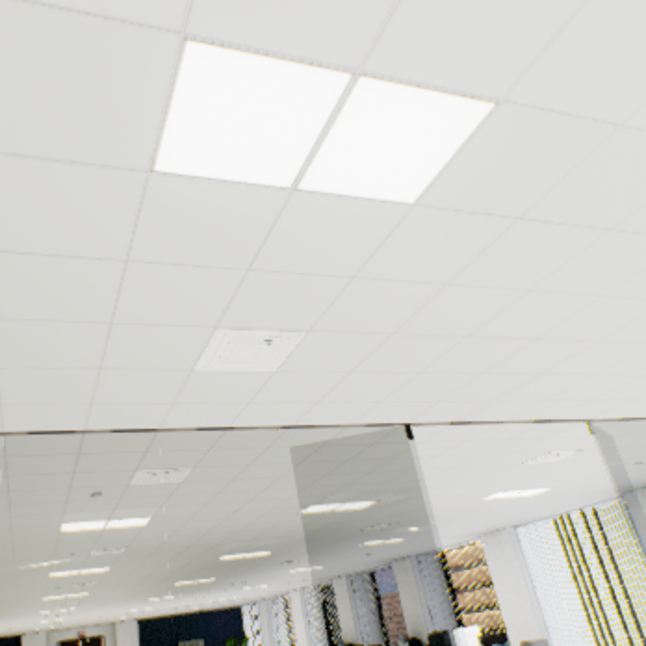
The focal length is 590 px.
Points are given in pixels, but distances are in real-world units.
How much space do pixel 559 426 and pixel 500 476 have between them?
6.90ft

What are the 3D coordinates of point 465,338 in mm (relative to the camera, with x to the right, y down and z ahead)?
(798, 96, 3557)

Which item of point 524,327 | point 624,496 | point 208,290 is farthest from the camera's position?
point 624,496

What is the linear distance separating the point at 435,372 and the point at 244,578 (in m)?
13.3

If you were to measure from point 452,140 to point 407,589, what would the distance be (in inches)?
658

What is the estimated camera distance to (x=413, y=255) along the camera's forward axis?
263 centimetres

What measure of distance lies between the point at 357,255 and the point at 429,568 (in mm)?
16015

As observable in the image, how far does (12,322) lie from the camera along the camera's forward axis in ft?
8.06

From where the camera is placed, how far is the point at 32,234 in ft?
6.55

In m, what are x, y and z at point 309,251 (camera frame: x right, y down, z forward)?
(-0.07, -0.29, 2.44)

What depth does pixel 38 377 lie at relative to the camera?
9.74ft

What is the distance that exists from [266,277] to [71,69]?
123 cm

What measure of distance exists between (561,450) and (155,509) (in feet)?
14.8

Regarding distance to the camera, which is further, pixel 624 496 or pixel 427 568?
pixel 427 568

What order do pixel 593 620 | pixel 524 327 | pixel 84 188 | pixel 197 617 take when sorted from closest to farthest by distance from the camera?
pixel 84 188, pixel 524 327, pixel 197 617, pixel 593 620

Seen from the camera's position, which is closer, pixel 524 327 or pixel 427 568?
pixel 524 327

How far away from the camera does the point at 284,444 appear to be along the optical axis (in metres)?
4.86

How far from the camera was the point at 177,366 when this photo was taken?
3.17m

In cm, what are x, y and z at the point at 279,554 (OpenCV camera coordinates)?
(-91, 460, 1165)

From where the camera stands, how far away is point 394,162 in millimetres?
2070

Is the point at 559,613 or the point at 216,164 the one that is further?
the point at 559,613

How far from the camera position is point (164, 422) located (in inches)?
154

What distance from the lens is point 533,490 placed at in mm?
9270
